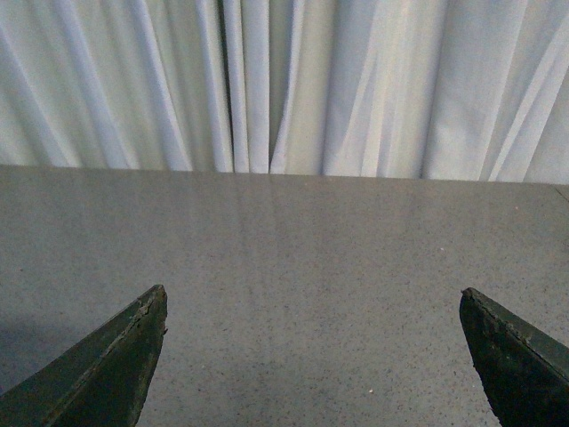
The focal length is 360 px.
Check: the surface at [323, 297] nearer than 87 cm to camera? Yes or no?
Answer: yes
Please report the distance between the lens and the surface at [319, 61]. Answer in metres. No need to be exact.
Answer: 0.57
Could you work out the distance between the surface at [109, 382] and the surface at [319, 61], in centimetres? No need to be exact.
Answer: 58
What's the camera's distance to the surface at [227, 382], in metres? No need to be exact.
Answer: 0.32
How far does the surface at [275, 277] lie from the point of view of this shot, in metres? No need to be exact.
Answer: 0.44
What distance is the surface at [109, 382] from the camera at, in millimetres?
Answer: 72
